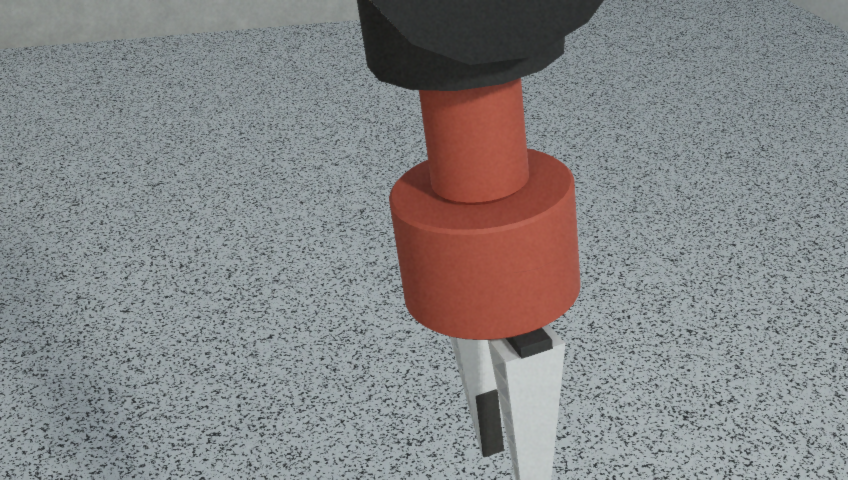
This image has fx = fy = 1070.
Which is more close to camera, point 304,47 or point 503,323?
Point 503,323.
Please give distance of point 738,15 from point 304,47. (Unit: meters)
Roughly 1.61 m in a straight line.
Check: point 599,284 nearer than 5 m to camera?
Yep
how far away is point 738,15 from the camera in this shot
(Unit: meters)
Looks like 3.97 m.
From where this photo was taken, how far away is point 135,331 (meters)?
The depth is 2.16 m.
